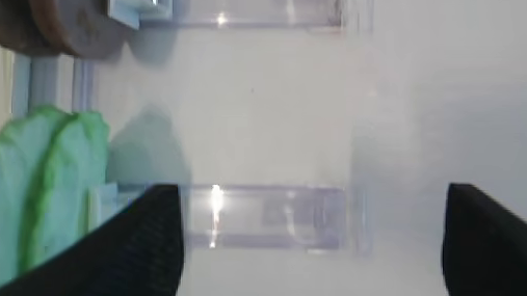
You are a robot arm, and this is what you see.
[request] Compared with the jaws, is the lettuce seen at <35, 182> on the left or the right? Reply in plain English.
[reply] To center on the lettuce seen at <35, 182>, the arm must translate left.
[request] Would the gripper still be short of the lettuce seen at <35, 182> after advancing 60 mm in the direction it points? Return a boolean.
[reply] true
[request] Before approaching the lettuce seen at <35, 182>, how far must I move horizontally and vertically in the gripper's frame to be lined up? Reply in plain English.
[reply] Aligning the claw with the lettuce seen at <35, 182> in the gripper frame takes 113 mm left and 35 mm down.
